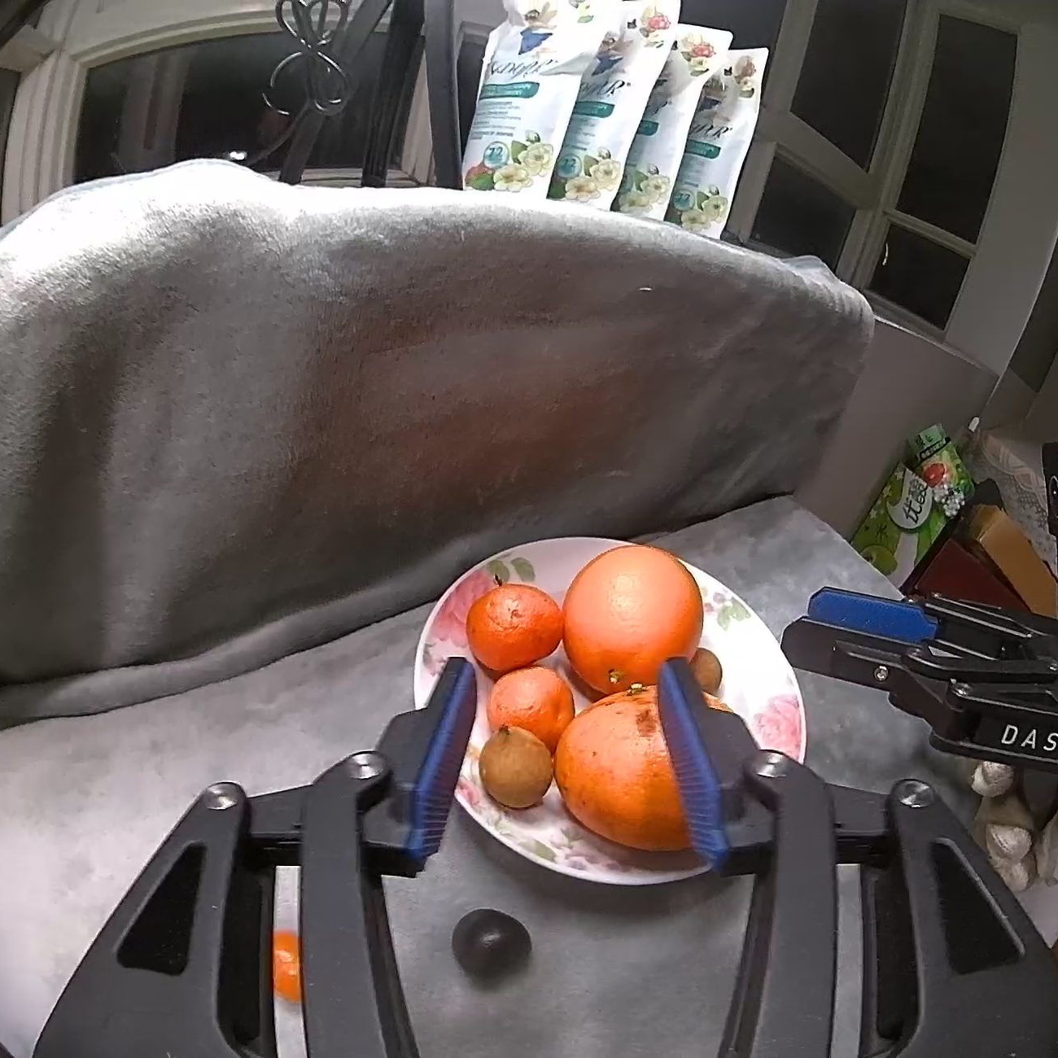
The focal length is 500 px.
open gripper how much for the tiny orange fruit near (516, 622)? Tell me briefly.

I'd say 3.9 cm.

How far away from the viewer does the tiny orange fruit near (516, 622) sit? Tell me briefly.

I'd say 19.3 cm.

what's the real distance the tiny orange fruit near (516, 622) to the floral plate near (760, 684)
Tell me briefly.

It's about 12.7 cm.

